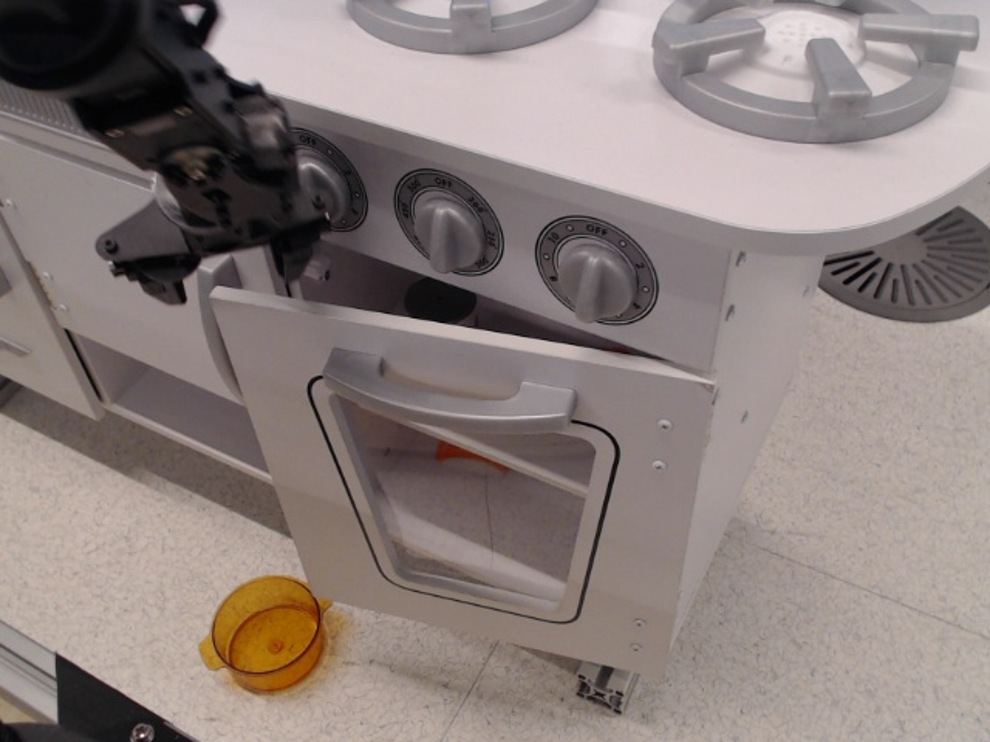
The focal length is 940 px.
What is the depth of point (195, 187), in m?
0.320
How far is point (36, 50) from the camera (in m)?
0.231
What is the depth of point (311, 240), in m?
0.437
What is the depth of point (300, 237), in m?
0.436
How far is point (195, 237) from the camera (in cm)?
39.4
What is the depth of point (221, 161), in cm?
30.8
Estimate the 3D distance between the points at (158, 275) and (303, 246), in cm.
6.6
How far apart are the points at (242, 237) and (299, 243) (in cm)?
3.3
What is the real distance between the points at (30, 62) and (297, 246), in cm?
20.8
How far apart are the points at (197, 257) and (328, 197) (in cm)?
6.8
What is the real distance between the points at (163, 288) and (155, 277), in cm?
1.4
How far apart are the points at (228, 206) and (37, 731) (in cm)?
18.3
